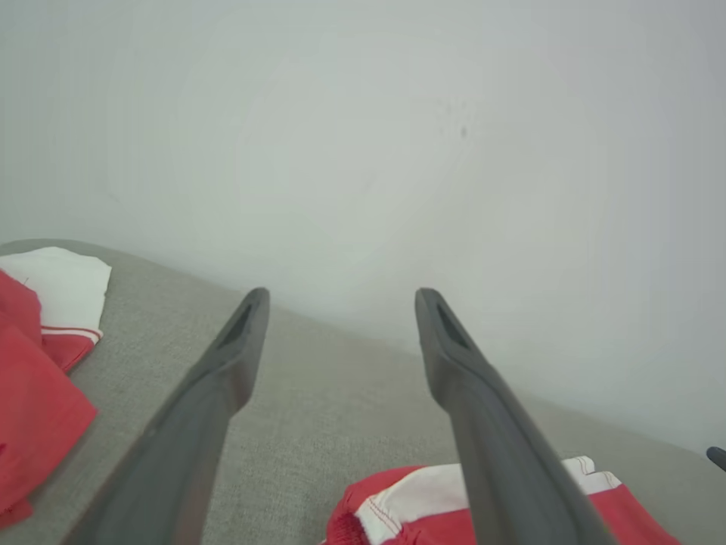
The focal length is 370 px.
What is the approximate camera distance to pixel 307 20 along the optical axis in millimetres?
378

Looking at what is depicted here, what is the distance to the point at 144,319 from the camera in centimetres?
29.9

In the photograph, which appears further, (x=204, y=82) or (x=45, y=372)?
(x=204, y=82)

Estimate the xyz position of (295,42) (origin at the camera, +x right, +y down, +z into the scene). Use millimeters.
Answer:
(-72, -248, 386)

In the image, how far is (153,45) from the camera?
0.378 m

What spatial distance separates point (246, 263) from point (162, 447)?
0.448 metres

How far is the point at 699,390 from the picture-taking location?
0.610 metres

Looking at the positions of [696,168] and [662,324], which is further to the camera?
[662,324]

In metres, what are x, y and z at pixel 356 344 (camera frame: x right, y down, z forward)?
(-0.007, 0.076, 0.397)

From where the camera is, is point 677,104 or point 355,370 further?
point 677,104

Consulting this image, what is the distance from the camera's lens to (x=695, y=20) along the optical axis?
392 millimetres

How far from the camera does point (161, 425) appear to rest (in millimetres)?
64

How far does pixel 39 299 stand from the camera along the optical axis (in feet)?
0.854

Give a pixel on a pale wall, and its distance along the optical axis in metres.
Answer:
(383, 152), 0.437 metres

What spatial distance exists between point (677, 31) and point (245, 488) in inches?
23.26

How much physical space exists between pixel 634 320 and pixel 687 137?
0.251 metres

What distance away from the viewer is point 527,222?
481 mm

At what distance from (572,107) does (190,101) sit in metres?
0.434
